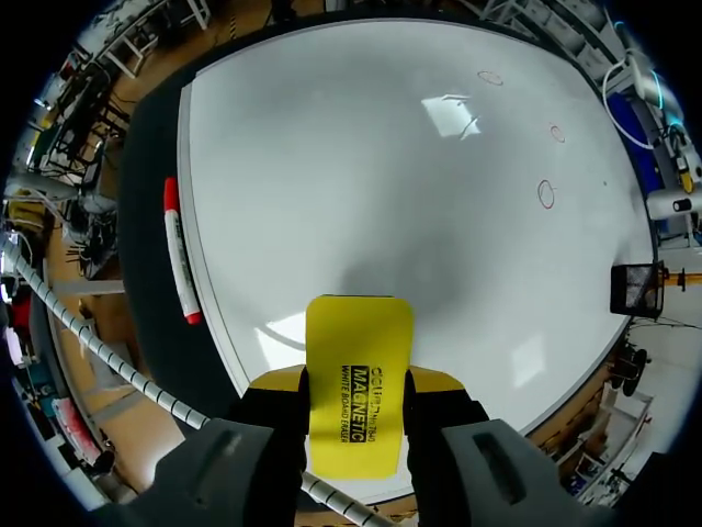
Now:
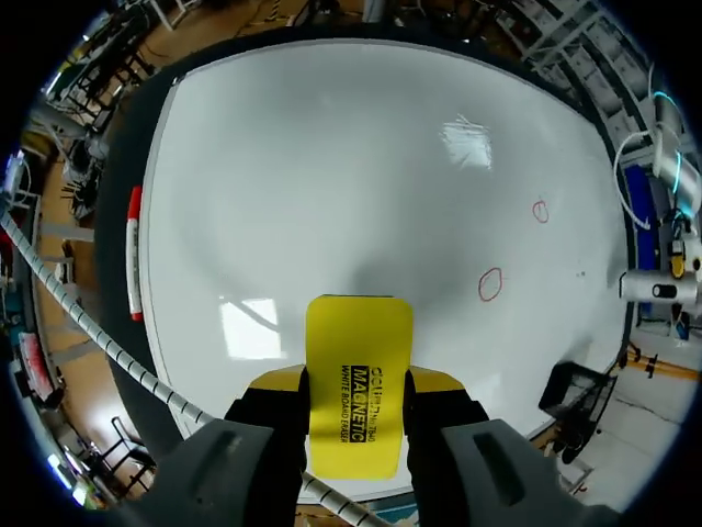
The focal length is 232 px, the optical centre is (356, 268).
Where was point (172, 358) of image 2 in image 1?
[252, 353]
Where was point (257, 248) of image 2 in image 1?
[344, 191]
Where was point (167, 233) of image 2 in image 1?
[223, 207]
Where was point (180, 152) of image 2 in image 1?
[219, 130]
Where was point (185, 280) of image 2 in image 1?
[260, 248]
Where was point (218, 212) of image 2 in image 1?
[288, 168]
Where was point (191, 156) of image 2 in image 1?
[235, 130]
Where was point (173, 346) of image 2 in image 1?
[252, 337]
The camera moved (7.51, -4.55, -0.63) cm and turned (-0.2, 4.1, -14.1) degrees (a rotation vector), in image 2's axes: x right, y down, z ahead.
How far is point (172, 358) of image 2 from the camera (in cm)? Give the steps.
Match in image 1: (252, 353)
Lens distortion: too large to triangulate
Estimated depth ≈ 16.4 cm
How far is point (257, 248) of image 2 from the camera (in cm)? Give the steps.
Match in image 1: (344, 191)
Lens distortion: too large to triangulate
Estimated depth ≈ 17.7 cm
